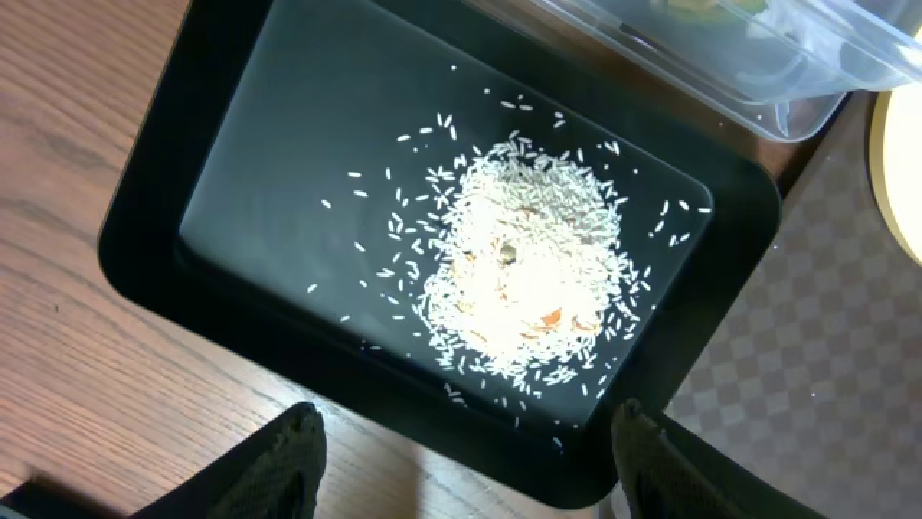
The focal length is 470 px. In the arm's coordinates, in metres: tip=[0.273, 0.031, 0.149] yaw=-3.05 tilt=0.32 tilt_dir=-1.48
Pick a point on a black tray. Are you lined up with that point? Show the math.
Black tray: at (222, 238)
Going straight down, the gripper lands at: (462, 283)
Error right in the picture: about -0.130 m
Error up in the picture: about 0.022 m
Picture right, in the arm's axes = (cos(yaw), sin(yaw)) = (cos(-3.05), sin(-3.05)) = (-0.996, -0.091)
Picture up, in the arm's axes = (-sin(yaw), cos(yaw)) = (0.091, -0.996)
Move = error right * picture right + error up * picture up = -0.130 * (-0.996, -0.091) + 0.022 * (0.091, -0.996) = (0.131, -0.010) m
New position = tip + move = (0.273, 0.031) + (0.131, -0.010) = (0.404, 0.021) m
Length of the move = sqrt(0.131^2 + (-0.010)^2) = 0.131 m
Lined up (within 0.02 m)? 0.131 >= 0.02, so no
